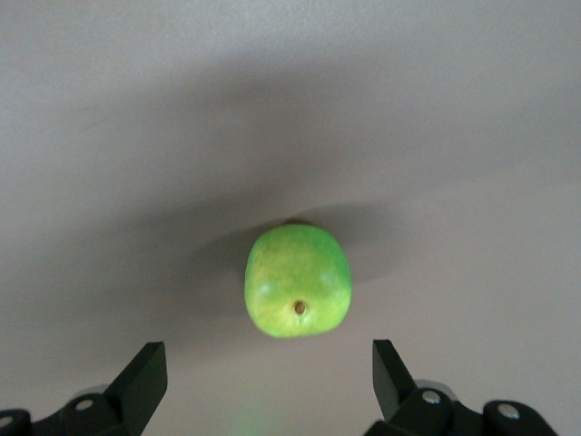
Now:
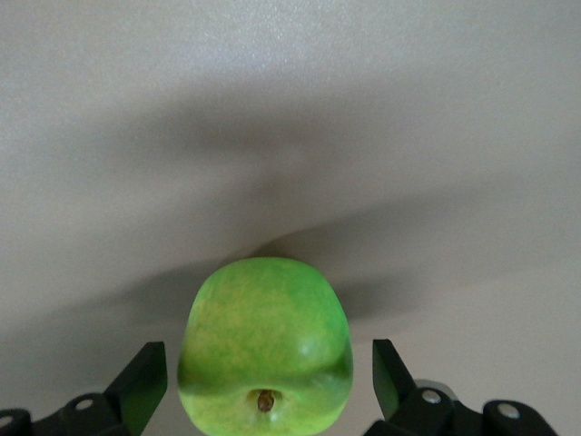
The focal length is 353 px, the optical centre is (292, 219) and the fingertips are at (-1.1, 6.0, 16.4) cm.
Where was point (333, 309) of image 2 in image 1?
[340, 255]
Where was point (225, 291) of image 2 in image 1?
[275, 244]
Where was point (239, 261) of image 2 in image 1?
[279, 226]
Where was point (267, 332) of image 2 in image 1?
[303, 266]
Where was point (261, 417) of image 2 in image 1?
[297, 318]
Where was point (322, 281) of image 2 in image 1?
[333, 239]
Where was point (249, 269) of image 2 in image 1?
[287, 231]
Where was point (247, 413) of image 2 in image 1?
[289, 316]
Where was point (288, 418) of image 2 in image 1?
[313, 319]
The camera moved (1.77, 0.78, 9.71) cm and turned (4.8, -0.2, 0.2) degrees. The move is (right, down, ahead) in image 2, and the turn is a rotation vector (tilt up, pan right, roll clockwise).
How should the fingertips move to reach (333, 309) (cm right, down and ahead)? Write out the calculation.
Same point in image 1: (340, 255)
Lens distortion: small
Corrected for the turn = (340, 255) rotated by (-4.8, 0.2, -0.2) degrees = (342, 285)
Disparity in y = 285 - 309 = -24 px
Pixels from centre = 285 - 219 = 66 px
Depth = (focal length · move down - pixels from centre · move ahead) / disparity = (353 · 0.78 - 66 · 9.71) / (-24) = (275.34 - 640.86) / (-24) = -365.52 / (-24) = 15.2 cm
Right of the camera = (x - centre x) · depth / focal length = (333 - 292) · 15.2 / 353 = 1.8 cm
Down from the camera = (y - centre y) · depth / focal length = (309 - 219) · 15.2 / 353 = 3.9 cm
Offset = (right, down, depth) - fingertips = (1.8, 3.9, 15.2) - (-1.1, 6.0, 16.4) = (2.9, -2.1, -1.2) cm
Would the fingertips close on that exact spot? no
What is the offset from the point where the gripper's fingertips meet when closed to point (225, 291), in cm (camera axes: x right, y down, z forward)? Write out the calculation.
Same point in image 1: (275, 244)
Lens distortion: small
Corrected for the turn = (275, 244) rotated by (-4.8, 0.2, -0.2) degrees = (276, 274)
Disparity in x = 276 - 225 = 51 px
Pixels from centre = 276 - 292 = -16 px
Depth = (focal length · move right - pixels from centre · move ahead) / disparity = (353 · 1.77 - (-16) · 9.71) / 51 = (624.81 - (-155.36)) / 51 = 780.17 / 51 = 15.3 cm
Right of the camera = (x - centre x) · depth / focal length = (225 - 292) · 15.3 / 353 = -2.9 cm
Down from the camera = (y - centre y) · depth / focal length = (291 - 219) · 15.3 / 353 = 3.1 cm
Offset = (right, down, depth) - fingertips = (-2.9, 3.1, 15.3) - (-1.1, 6.0, 16.4) = (-1.8, -2.9, -1.1) cm
Would the fingertips close on that exact spot? no
